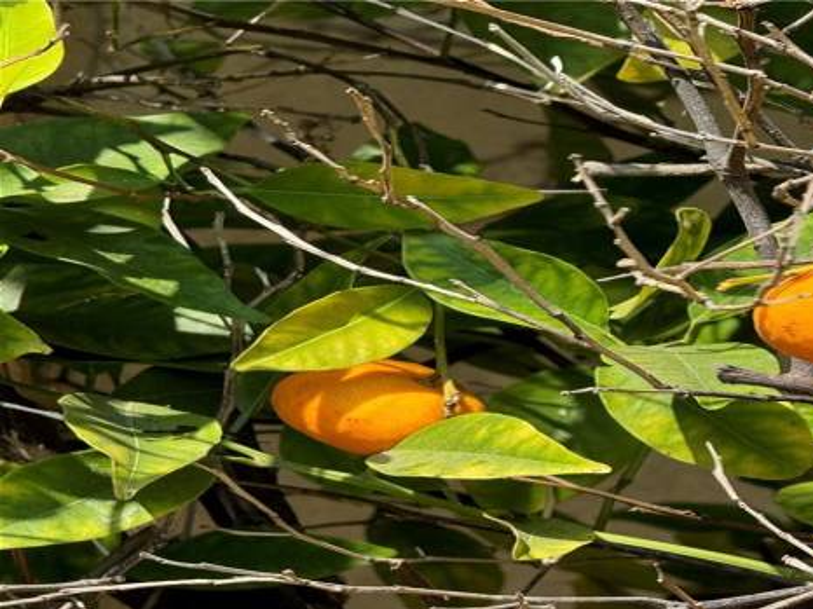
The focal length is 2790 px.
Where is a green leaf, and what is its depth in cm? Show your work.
Position in the image: (372, 210)
Edges: (246, 192), (539, 199)
Size in pixels = √((539 − 246)² + (199 − 192)²) = 293 px
Physical size ≈ 8.9 cm
Distance = focal length × physical size / size in pixels = 2790 × 8.9 / 293 = 84.7 cm
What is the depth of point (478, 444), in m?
0.782
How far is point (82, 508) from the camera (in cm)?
79.5
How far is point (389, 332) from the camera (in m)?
0.807
